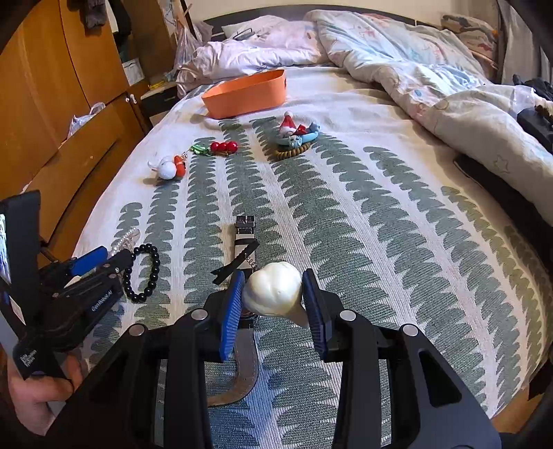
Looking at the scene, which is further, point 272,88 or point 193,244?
point 272,88

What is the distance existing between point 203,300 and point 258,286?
0.109 meters

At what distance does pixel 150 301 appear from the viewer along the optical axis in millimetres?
185

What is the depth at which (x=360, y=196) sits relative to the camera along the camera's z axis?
8.16 inches

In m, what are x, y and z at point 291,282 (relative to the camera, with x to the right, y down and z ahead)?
(0.009, 0.030, 0.103)

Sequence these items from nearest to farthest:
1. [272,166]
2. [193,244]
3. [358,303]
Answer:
1. [358,303]
2. [193,244]
3. [272,166]

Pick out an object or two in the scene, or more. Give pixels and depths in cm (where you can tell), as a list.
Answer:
- black bead bracelet (143, 273)
- orange basket (245, 93): 39.4 cm
- wristwatch (243, 235): 21.4 cm
- small black hair clip (235, 264)

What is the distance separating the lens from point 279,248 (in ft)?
0.641

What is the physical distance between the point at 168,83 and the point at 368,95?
1.485 metres

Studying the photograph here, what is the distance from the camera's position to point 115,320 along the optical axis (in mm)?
166

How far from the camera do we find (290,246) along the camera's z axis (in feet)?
0.632

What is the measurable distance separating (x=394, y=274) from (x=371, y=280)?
2.2 cm

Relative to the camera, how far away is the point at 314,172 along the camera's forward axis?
0.794ft

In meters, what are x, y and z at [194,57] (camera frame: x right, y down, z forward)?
(-0.377, -0.787, 0.753)

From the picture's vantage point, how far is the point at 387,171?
23.2 centimetres

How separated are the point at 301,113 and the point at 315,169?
19.5 centimetres

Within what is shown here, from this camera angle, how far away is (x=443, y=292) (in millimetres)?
134

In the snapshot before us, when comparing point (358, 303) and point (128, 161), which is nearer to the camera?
point (358, 303)
